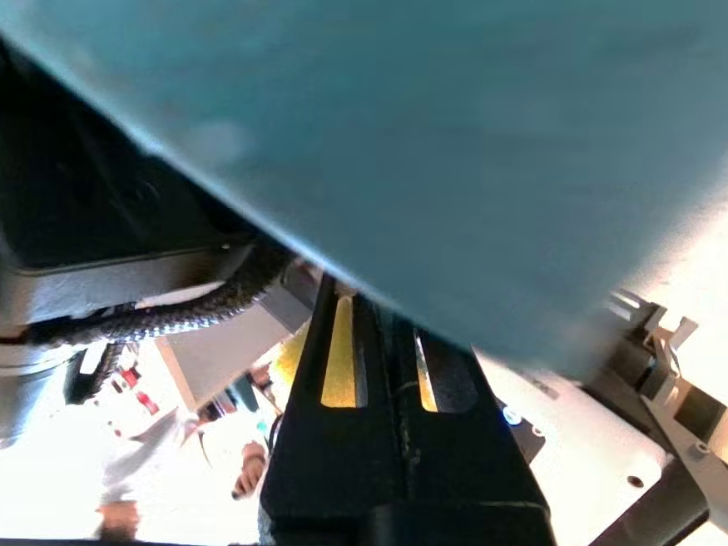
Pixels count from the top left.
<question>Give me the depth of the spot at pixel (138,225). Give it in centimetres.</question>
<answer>10.3 cm</answer>
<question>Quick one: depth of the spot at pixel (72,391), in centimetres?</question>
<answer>17.9 cm</answer>
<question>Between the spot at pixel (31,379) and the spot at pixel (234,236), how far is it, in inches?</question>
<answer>3.2 in</answer>
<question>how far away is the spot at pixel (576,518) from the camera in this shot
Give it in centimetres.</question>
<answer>38.4 cm</answer>
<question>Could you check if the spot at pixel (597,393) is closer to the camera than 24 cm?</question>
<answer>No</answer>
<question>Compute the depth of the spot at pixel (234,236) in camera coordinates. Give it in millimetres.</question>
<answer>118 mm</answer>
